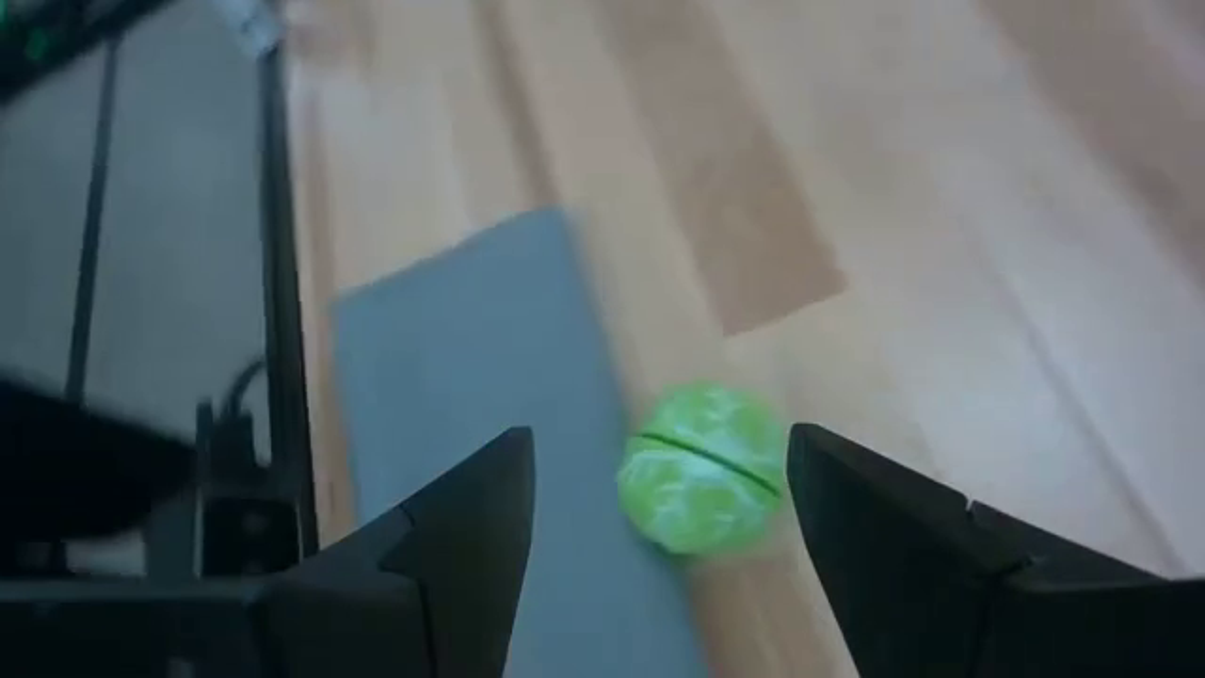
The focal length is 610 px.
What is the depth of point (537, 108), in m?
0.294
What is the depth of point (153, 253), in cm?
35.9
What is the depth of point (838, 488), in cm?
8.6
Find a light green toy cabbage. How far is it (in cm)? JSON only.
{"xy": [701, 471], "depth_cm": 17.1}
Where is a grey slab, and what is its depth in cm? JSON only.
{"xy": [48, 119], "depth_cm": 45.9}
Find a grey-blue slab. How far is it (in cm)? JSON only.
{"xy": [471, 341], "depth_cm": 24.3}
